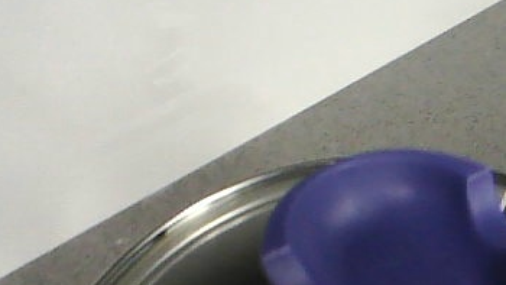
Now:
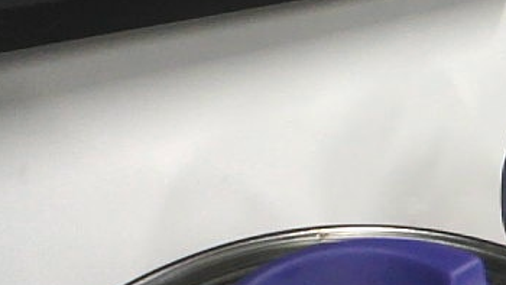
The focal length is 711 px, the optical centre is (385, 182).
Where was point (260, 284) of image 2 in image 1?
moved
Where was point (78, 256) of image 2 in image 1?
out of view
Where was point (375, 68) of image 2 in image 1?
out of view
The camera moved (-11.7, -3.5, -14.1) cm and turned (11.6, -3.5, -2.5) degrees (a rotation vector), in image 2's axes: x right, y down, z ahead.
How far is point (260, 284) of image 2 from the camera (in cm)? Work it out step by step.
Match in image 1: it moved, so can't triangulate
Depth by eye ≈ 11.4 cm
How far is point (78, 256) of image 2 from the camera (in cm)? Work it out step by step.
Match in image 1: out of view, so can't triangulate
Depth by eye ≈ 35.7 cm
